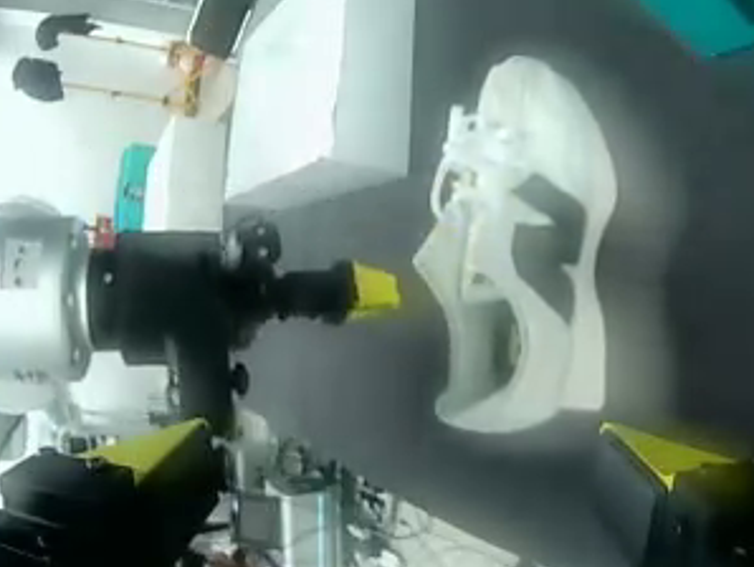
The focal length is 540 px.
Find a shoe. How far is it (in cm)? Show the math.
Position in the image: (525, 183)
Edge pixels: (502, 430), (525, 58)
Size in the image = √((525 - 502)² + (430 - 58)²) = 373 px
Real size ≈ 27.5 cm
Depth = focal length × real size / size in the image = 540 × 27.5 / 373 = 39.8 cm
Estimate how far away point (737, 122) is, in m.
0.298
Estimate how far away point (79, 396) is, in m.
3.429
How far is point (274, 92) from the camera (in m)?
0.710
